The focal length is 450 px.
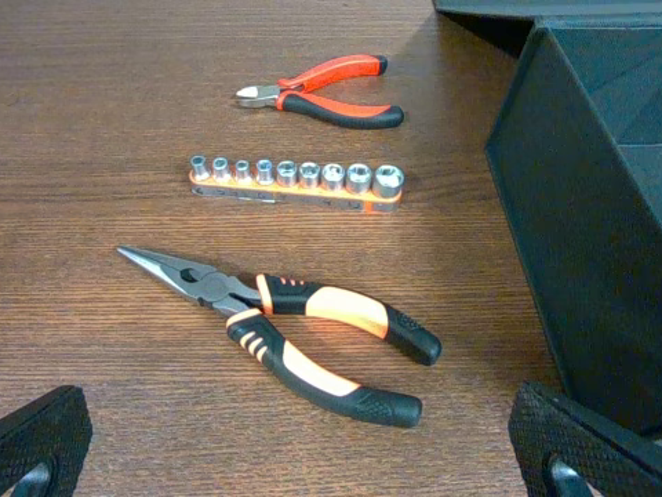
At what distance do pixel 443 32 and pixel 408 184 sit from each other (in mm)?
170

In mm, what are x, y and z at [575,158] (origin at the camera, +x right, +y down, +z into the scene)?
(111, -41, 209)

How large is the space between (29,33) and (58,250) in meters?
0.230

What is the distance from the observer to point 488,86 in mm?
328

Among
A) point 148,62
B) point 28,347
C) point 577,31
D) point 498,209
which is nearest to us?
point 28,347

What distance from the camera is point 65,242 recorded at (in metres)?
0.239

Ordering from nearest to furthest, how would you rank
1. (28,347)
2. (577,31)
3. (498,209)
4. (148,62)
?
(28,347)
(577,31)
(498,209)
(148,62)

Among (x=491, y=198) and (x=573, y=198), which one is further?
(x=491, y=198)

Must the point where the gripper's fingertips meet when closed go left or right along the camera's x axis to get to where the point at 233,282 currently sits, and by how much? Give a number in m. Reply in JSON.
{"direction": "left", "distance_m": 0.040}

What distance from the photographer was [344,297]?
20.9 centimetres

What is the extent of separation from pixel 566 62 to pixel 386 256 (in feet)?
0.409

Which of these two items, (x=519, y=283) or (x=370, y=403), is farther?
(x=519, y=283)

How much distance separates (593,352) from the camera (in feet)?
0.638

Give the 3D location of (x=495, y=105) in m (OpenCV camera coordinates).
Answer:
(0.114, -0.099, 0.316)

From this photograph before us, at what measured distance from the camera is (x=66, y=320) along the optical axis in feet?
0.702

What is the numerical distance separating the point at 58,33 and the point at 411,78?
286 millimetres

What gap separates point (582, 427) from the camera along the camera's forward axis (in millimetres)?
75

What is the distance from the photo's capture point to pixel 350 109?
0.950ft

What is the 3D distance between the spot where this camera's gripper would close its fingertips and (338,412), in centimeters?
9.9

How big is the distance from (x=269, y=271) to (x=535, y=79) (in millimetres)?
172

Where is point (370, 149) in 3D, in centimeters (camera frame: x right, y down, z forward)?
(2.5, -6.3, 28.8)

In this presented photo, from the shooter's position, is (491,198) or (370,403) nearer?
(370,403)

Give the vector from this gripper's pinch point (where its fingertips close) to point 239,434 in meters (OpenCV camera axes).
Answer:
(-0.032, 0.046, 0.094)

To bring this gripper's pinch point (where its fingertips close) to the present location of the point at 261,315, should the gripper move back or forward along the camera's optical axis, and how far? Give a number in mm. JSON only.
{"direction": "forward", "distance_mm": 109}

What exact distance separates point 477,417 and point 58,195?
0.844 ft

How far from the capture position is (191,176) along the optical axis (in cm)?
25.4

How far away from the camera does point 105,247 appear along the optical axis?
9.39 inches
